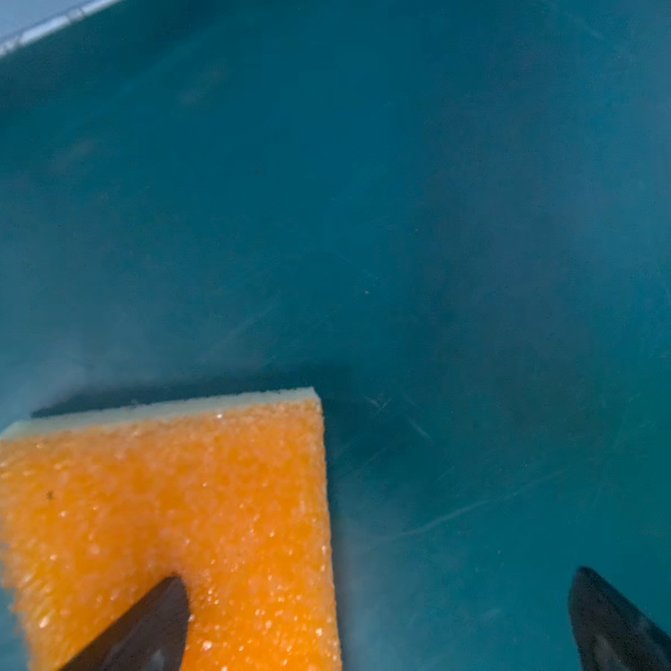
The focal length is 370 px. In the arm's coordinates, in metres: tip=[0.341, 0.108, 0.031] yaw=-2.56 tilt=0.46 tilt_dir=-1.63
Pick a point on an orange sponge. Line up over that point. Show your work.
Orange sponge: at (124, 497)
Where the gripper would land: (354, 528)
Error right in the picture ≈ -0.058 m
Error up in the picture ≈ 0.021 m
Picture right, in the arm's axes = (cos(yaw), sin(yaw)) = (cos(-2.56), sin(-2.56)) = (-0.836, -0.549)
Picture up, in the arm's axes = (-sin(yaw), cos(yaw)) = (0.549, -0.836)
Move = error right * picture right + error up * picture up = -0.058 * (-0.836, -0.549) + 0.021 * (0.549, -0.836) = (0.060, 0.014) m
New position = tip + move = (0.341, 0.108) + (0.060, 0.014) = (0.401, 0.122) m
Length of the move = sqrt(0.060^2 + 0.014^2) = 0.062 m
Lined up to begin with (within 0.02 m)? 0.062 >= 0.02, so no
